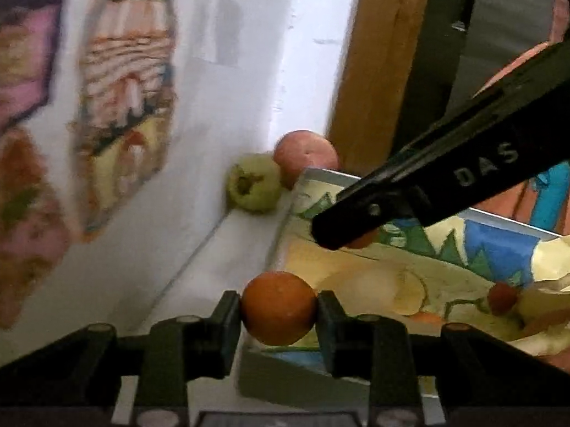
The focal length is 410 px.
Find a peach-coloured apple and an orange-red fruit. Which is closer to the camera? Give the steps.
Peach-coloured apple: at (300, 150), depth ≈ 41.3 cm
Orange-red fruit: at (278, 306), depth ≈ 15.0 cm
Comparison: 15.0 < 41.3
Closer: orange-red fruit
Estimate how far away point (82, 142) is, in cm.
13.6
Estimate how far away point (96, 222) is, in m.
0.16
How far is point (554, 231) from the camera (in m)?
0.69
